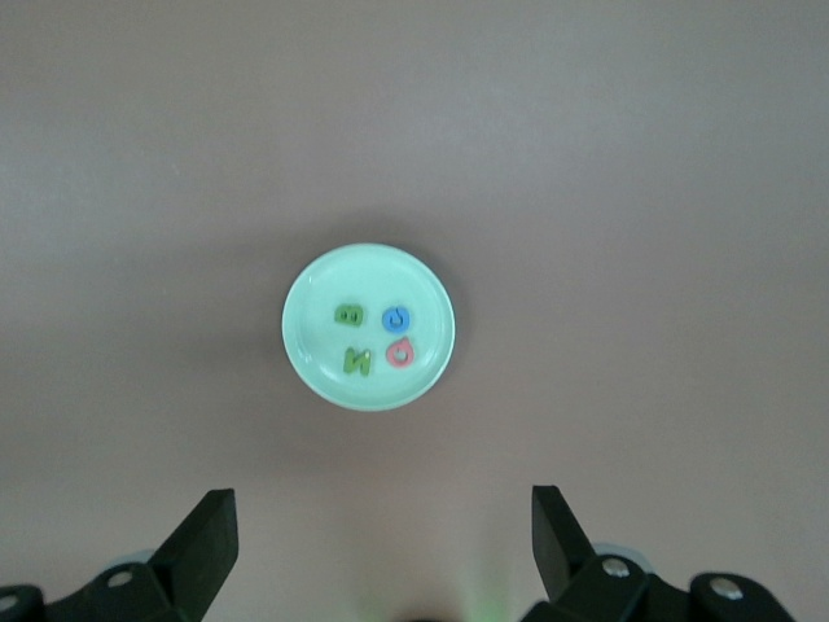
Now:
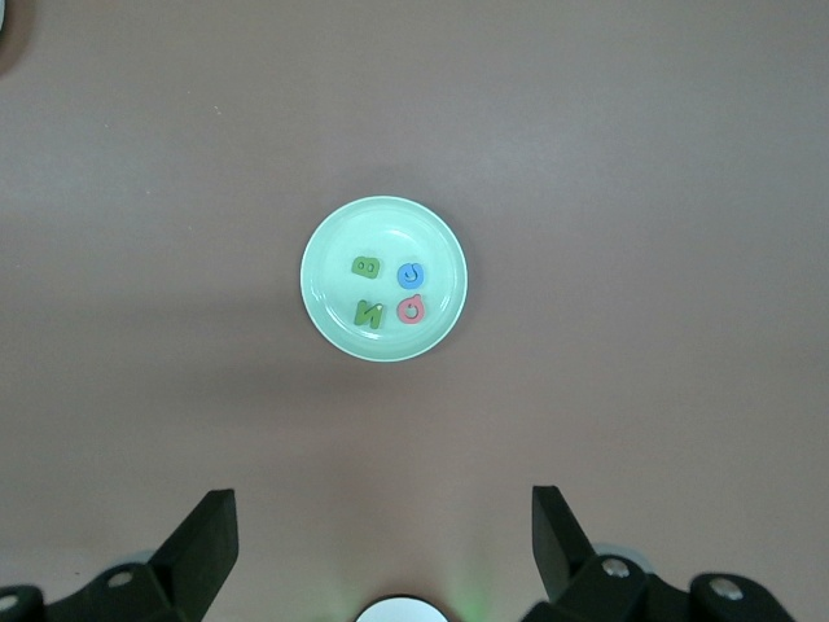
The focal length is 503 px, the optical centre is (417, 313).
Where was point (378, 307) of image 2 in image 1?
[367, 354]
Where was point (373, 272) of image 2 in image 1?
[357, 320]
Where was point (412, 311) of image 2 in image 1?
[402, 355]
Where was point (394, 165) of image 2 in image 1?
[366, 208]
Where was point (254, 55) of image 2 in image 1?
[204, 107]
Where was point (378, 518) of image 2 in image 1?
[391, 552]
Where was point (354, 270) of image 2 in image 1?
[337, 319]
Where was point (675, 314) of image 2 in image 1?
[673, 330]
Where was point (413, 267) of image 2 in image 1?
[398, 310]
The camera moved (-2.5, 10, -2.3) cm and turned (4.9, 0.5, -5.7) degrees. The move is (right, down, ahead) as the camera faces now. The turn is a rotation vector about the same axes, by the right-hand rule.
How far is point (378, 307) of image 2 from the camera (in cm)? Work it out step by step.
Same point in image 1: (367, 354)
Lens distortion: small
Without the rotation = (367, 354) rotated by (-4.9, -0.5, 5.7) degrees = (356, 392)
Disparity in y = 392 − 307 = 85 px
Pixels from centre = 392 − 313 = 79 px
Depth = (focal length × move down − pixels from centre × move ahead) / disparity = (503 × 10 − 79 × (-2.3)) / 85 = (5030 − (-181.7)) / 85 = 5211.7 / 85 = 61.3 cm
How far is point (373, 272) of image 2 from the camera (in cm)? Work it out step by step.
Same point in image 1: (357, 320)
Lens distortion: small
Without the rotation = (357, 320) rotated by (-4.9, -0.5, 5.7) degrees = (350, 357)
Disparity in y = 357 − 272 = 85 px
Pixels from centre = 357 − 313 = 44 px
Depth = (focal length × move down − pixels from centre × move ahead) / disparity = (503 × 10 − 44 × (-2.3)) / 85 = (5030 − (-101.2)) / 85 = 5131.2 / 85 = 60.4 cm
